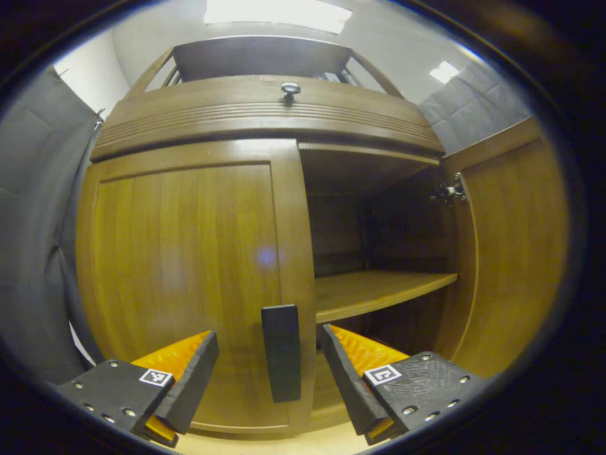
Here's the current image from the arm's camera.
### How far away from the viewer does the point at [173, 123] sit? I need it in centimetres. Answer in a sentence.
The depth at the point at [173, 123] is 7.8 centimetres.

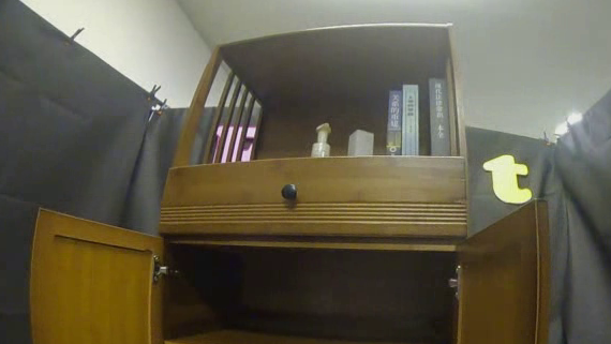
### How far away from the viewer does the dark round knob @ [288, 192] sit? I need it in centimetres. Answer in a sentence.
The depth at the dark round knob @ [288, 192] is 56.3 centimetres.

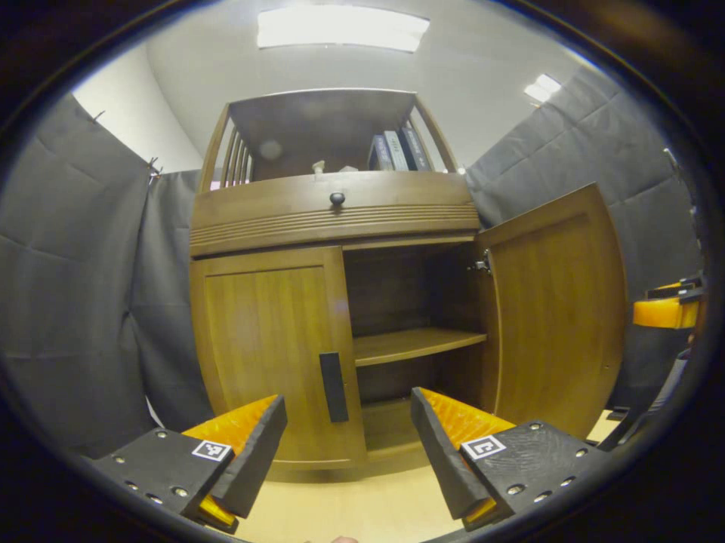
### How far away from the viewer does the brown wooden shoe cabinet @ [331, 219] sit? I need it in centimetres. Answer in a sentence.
The depth at the brown wooden shoe cabinet @ [331, 219] is 18.2 centimetres.

